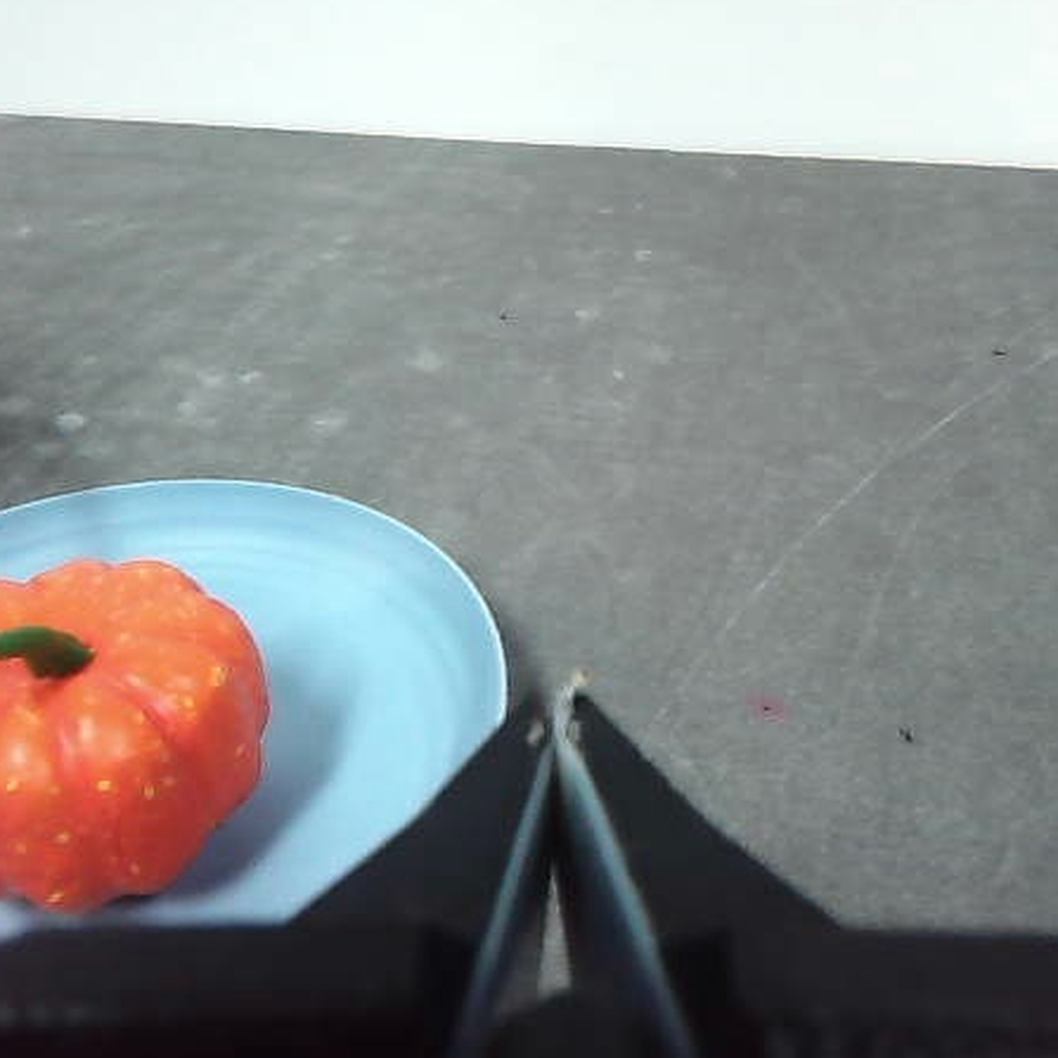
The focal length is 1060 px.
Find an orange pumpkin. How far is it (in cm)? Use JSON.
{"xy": [67, 727], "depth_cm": 21.7}
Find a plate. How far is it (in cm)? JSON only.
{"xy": [377, 635], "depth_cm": 31.3}
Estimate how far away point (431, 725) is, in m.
0.28
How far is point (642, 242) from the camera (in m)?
0.59
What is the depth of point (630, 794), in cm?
10.0
